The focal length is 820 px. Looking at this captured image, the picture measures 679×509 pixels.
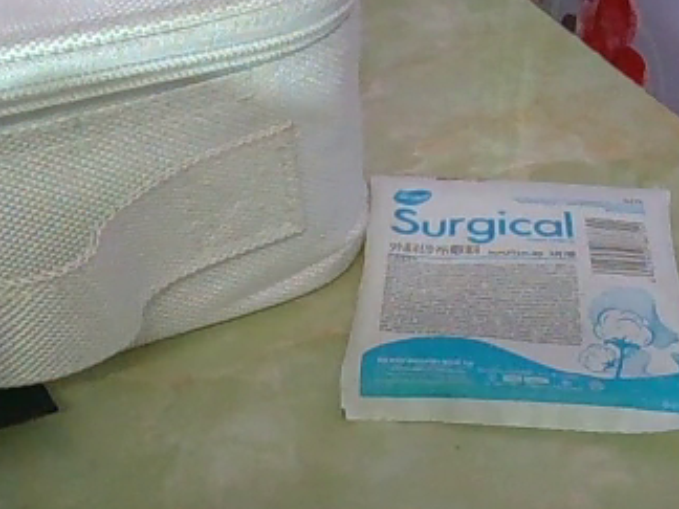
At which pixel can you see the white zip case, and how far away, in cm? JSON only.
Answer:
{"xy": [9, 109], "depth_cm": 18.4}

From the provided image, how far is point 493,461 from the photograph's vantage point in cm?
19.9

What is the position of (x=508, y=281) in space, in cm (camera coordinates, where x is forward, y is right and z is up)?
(23.8, 5.0, -0.8)

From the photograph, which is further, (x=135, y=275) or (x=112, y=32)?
(x=135, y=275)

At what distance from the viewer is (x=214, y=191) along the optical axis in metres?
0.21

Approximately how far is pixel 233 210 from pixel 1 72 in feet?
0.21

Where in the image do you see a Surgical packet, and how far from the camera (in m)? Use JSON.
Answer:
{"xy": [524, 300], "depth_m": 0.232}

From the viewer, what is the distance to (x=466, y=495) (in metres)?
0.19

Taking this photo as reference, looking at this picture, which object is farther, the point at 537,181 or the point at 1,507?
the point at 537,181

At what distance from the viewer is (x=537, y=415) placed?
20.6cm

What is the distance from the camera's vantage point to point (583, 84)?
1.127ft

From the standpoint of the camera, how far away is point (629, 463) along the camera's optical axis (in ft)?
0.64

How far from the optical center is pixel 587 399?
0.21m

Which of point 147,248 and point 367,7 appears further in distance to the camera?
point 367,7

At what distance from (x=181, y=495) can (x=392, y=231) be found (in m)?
0.10

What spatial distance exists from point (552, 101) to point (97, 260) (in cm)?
20.3

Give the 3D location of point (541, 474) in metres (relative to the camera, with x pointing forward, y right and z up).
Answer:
(0.195, 0.050, -0.054)

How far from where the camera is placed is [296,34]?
0.666 ft

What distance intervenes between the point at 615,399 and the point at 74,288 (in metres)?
0.14
